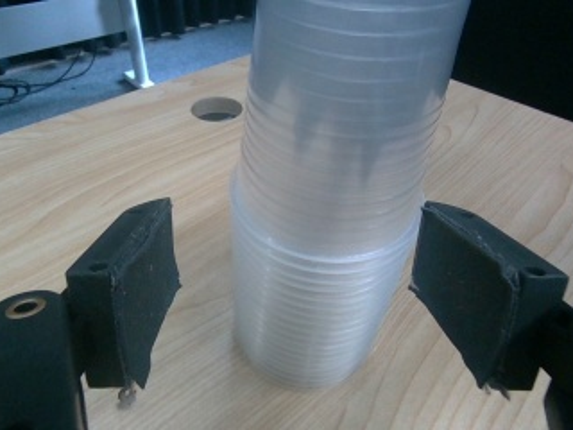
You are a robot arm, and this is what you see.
quick q: the worktop at (15, 206) under 40 cm from the cam? Yes or no? -> Yes
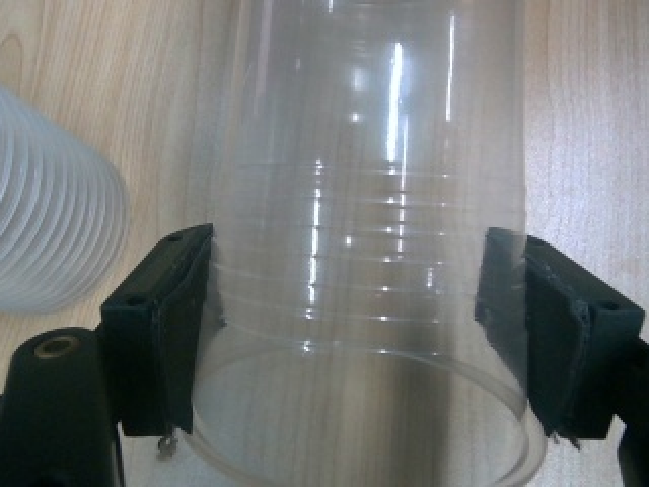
quick q: the spot at (114, 106) under 10 cm from the cam? Yes or no? -> No
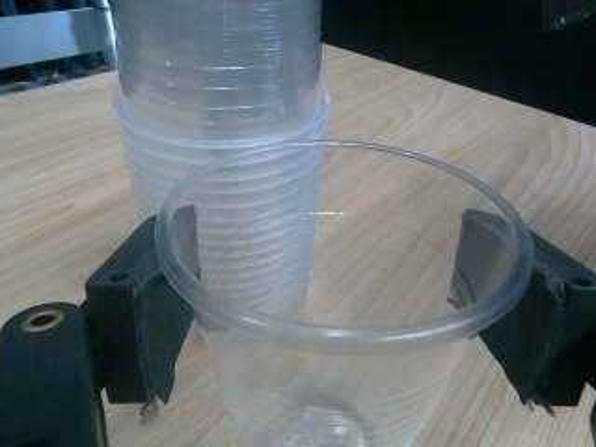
quick q: the spot at (77, 110) under 20 cm from the cam? Yes or no? -> No
